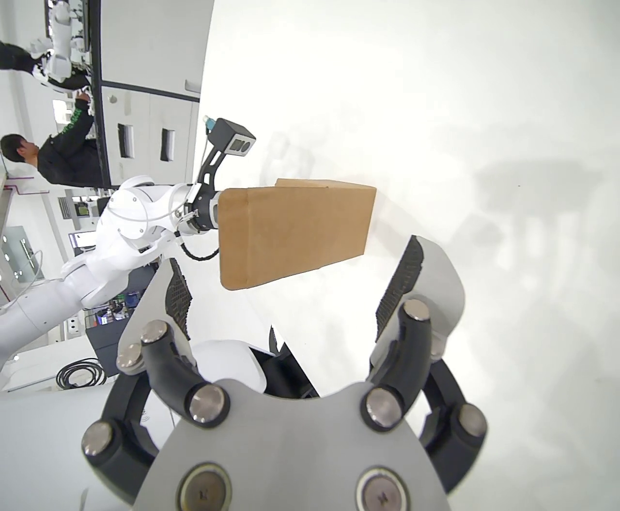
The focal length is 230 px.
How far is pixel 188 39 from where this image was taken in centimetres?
64.9

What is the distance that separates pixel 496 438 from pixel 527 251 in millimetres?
178

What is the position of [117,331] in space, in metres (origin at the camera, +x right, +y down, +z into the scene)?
(-3.131, 1.497, 3.779)

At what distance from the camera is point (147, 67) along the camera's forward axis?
0.647m

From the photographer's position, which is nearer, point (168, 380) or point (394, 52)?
point (168, 380)

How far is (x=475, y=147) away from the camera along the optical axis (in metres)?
0.182

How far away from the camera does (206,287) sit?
107.90 inches

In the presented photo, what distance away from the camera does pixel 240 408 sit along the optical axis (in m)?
0.056

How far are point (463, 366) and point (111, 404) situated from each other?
0.872ft

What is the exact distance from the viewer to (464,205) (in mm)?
195

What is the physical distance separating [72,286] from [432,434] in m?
0.587

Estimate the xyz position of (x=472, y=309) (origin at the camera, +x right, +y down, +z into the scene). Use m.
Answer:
(0.153, 0.059, 0.199)

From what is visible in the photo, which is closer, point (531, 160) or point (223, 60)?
point (531, 160)

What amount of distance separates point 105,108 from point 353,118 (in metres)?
0.817

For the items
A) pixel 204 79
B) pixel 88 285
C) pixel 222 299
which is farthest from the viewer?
pixel 222 299

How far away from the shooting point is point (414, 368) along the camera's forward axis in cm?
6.4

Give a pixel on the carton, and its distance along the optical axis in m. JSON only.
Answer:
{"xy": [296, 227], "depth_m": 0.200}

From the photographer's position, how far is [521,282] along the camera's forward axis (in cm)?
16.9
